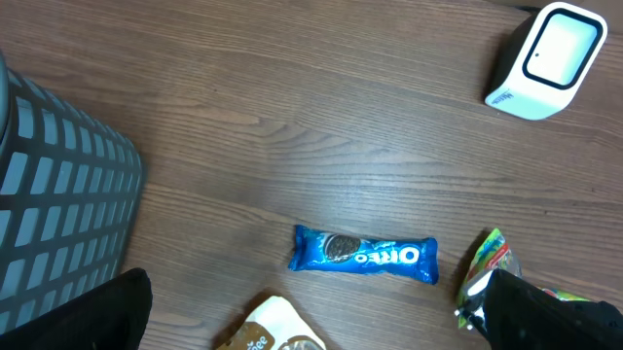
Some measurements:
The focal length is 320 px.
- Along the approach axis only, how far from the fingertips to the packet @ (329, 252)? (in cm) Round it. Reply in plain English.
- The gripper's remaining advance to be level with the packet @ (329, 252) is 24 centimetres.
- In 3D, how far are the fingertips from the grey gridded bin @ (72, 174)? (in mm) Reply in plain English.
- The gap from the gripper tips to the grey gridded bin @ (72, 174) is around 240 millimetres.
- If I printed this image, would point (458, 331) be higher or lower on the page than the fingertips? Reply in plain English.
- In the image, point (458, 331) appears lower than the fingertips.
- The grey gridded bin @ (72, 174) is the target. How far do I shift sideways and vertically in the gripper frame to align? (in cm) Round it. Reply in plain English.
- To center the grey gridded bin @ (72, 174) on the tool axis, the gripper moves 19 centimetres to the left and 3 centimetres down.
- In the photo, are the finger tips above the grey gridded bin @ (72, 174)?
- No.
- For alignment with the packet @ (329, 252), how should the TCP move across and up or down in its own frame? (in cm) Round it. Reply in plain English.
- In the gripper's own frame, pointing the fingers straight at the packet @ (329, 252) calls for a shift of 2 centimetres to the right and 19 centimetres down.
